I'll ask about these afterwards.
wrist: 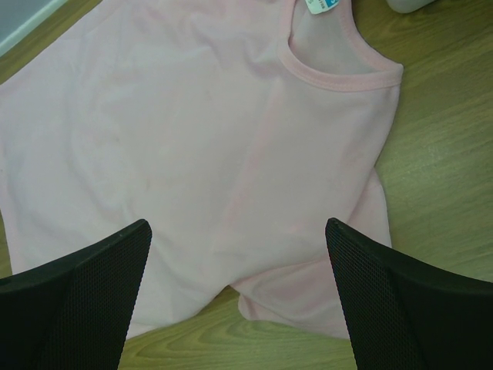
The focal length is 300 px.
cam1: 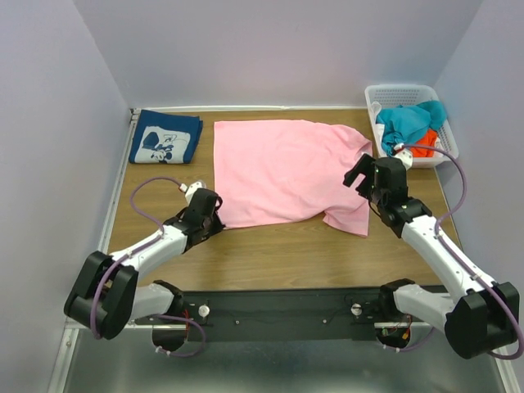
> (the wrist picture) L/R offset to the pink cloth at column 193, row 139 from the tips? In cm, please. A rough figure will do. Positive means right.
-6
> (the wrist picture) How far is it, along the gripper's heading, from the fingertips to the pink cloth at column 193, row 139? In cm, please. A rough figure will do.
18
